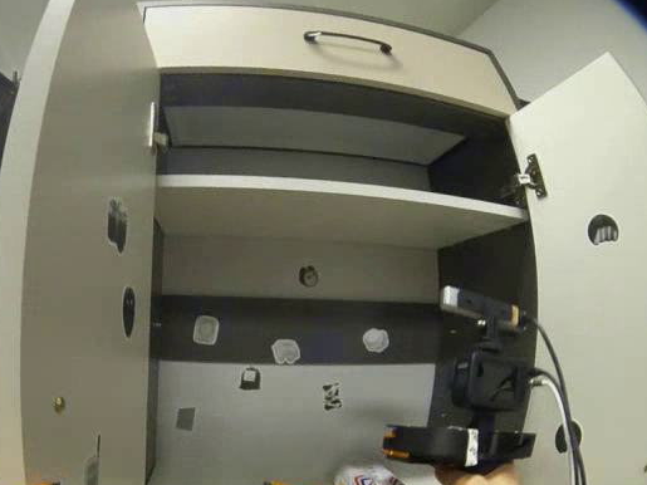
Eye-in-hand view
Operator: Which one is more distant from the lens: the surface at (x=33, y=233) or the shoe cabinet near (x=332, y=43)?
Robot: shoe cabinet near (x=332, y=43)
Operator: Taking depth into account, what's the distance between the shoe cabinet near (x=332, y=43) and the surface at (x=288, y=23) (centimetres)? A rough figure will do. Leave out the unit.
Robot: 7
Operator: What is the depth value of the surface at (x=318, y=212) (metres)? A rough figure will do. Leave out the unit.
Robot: 0.50
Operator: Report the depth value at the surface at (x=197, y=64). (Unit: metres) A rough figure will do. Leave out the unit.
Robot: 0.43
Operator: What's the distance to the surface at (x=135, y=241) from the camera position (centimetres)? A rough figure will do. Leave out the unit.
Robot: 27
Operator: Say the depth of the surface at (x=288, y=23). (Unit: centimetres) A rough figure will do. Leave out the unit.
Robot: 49
